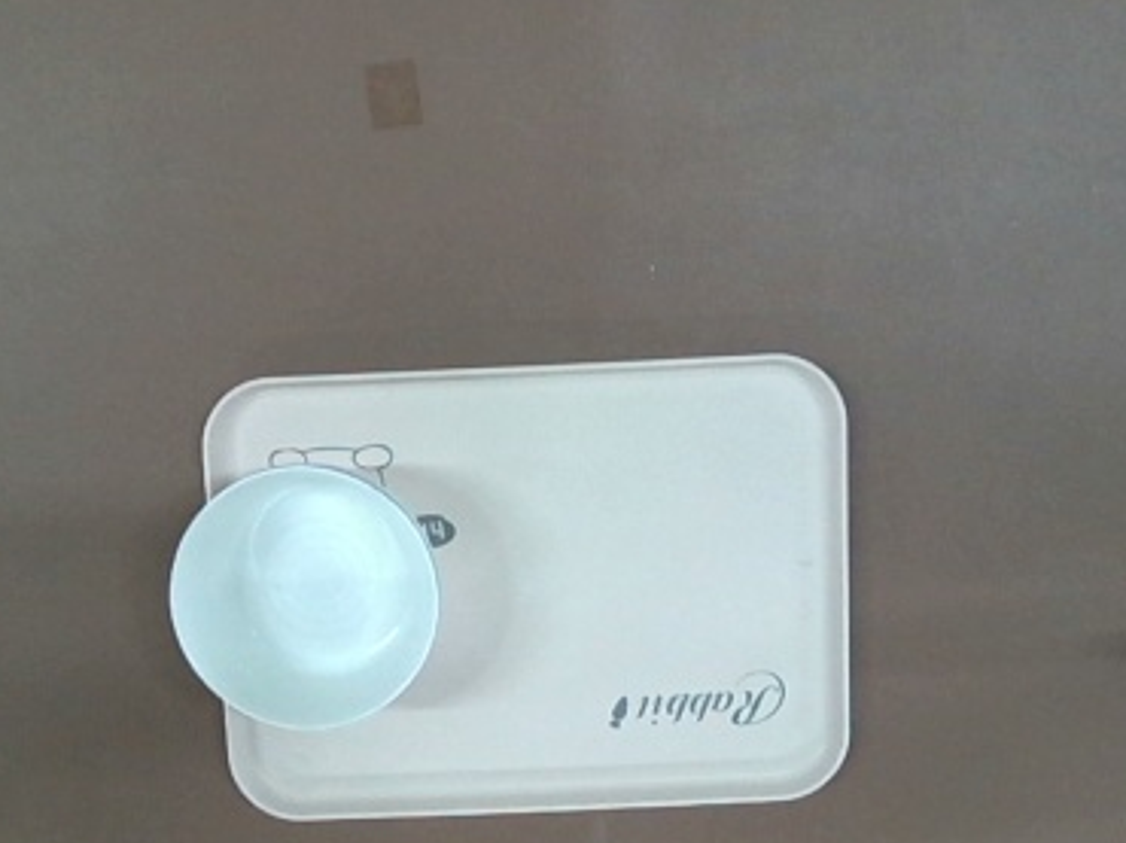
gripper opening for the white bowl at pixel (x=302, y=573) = 0.118 meters.
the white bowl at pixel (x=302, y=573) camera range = 0.562 meters.
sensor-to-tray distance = 0.572 meters.
